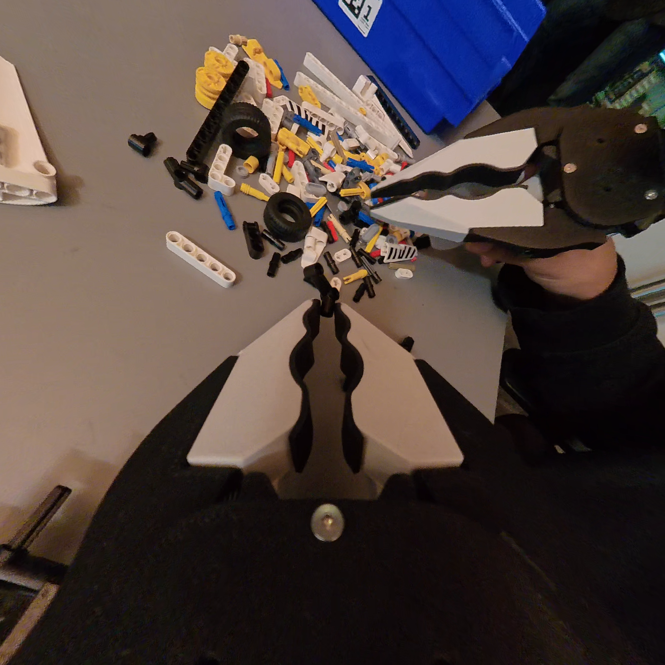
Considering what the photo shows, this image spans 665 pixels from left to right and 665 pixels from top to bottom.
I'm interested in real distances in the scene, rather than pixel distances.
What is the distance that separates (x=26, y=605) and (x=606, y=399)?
16.14 inches

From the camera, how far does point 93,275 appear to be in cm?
13.0

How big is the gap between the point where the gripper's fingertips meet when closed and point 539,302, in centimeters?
22.4

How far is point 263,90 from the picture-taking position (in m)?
0.208

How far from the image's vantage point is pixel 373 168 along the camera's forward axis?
23.5 centimetres

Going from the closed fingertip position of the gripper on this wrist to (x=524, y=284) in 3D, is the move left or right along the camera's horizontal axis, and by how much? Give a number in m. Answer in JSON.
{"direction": "right", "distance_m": 0.181}

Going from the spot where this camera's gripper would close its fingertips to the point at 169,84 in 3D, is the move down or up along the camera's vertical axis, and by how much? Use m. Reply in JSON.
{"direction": "up", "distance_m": 0.146}

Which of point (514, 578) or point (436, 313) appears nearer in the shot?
point (514, 578)

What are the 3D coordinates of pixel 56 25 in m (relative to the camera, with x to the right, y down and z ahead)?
(-0.155, -0.172, 0.157)

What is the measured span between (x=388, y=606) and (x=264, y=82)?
0.953 feet

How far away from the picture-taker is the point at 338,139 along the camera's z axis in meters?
0.225

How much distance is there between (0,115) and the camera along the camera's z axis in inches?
5.06

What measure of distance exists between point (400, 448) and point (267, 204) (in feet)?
0.527

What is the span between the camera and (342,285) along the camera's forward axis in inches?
7.77

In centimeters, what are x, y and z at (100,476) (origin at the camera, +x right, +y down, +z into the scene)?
(-9.2, 5.7, 11.0)

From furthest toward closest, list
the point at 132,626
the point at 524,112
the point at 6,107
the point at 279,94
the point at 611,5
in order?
the point at 611,5 → the point at 279,94 → the point at 524,112 → the point at 6,107 → the point at 132,626

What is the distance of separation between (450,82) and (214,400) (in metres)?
0.362

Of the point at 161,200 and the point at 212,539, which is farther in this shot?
the point at 161,200

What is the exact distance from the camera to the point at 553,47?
1.398m

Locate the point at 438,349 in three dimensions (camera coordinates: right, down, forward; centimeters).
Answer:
(8.5, 1.3, 22.3)

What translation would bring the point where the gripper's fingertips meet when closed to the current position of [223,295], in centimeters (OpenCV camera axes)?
(-6.1, -0.6, 0.3)

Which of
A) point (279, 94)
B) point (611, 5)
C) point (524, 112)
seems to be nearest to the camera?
point (524, 112)

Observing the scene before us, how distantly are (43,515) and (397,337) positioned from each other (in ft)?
0.619

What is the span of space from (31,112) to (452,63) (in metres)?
0.325

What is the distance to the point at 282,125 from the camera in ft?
0.705

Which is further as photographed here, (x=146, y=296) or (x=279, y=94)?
(x=279, y=94)

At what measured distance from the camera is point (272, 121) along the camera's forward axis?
204mm
